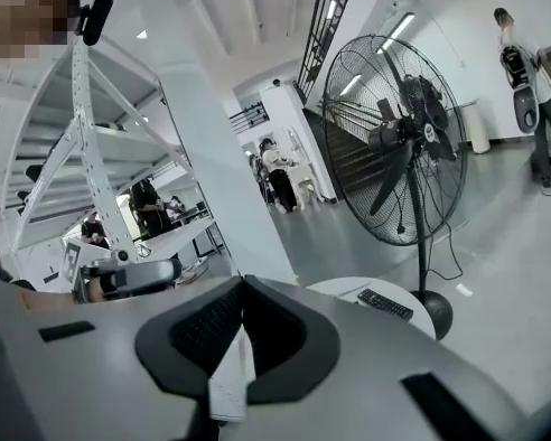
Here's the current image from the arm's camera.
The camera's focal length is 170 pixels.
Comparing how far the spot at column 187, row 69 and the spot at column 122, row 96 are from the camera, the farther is the spot at column 187, row 69.
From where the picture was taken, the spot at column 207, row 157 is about 67.1 centimeters away.
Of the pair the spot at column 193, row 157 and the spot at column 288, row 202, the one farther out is the spot at column 288, row 202.
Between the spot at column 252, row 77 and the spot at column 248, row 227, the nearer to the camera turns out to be the spot at column 248, row 227.
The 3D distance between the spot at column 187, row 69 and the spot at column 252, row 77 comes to 664.3 centimeters.
